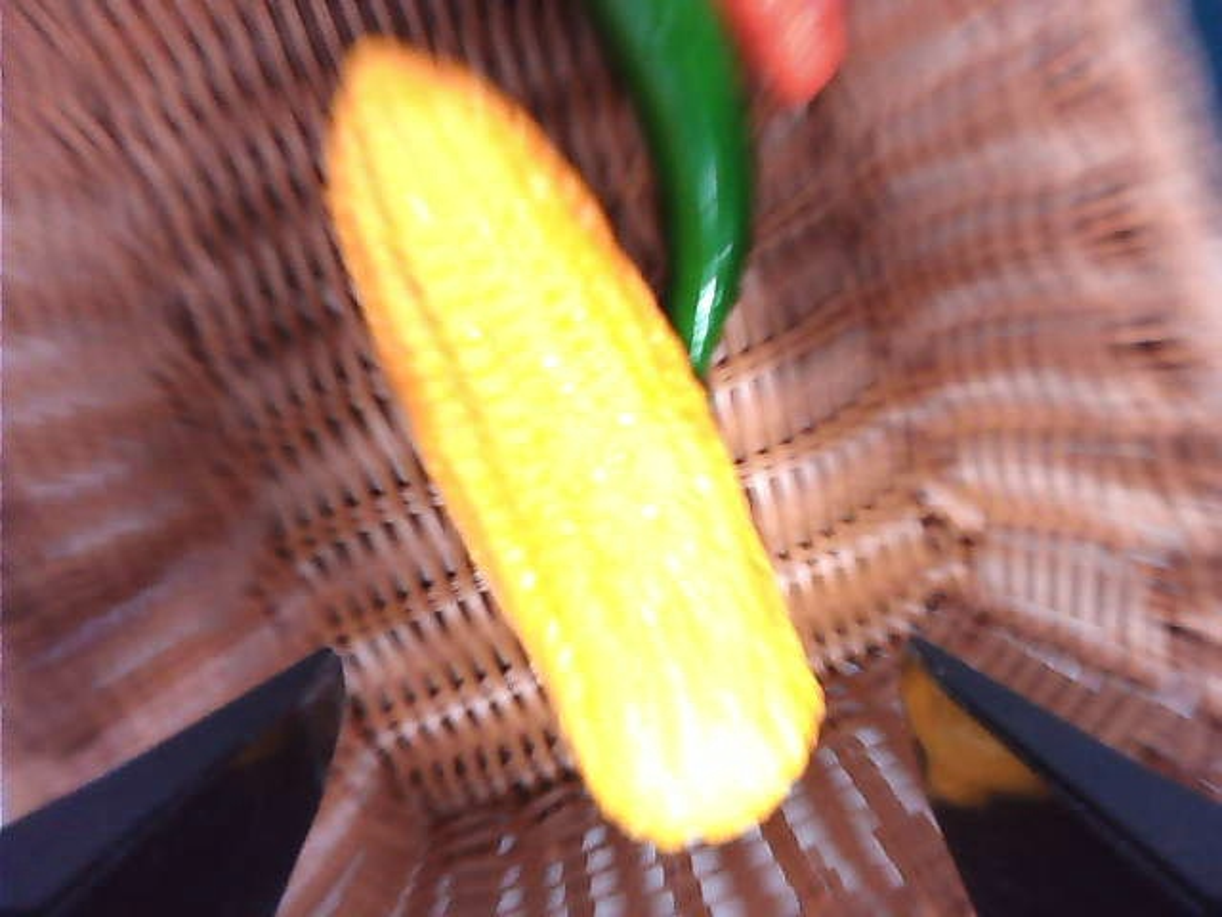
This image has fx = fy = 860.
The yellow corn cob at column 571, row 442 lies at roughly 0.126m from the camera.
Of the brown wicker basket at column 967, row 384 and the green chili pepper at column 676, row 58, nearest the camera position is the green chili pepper.
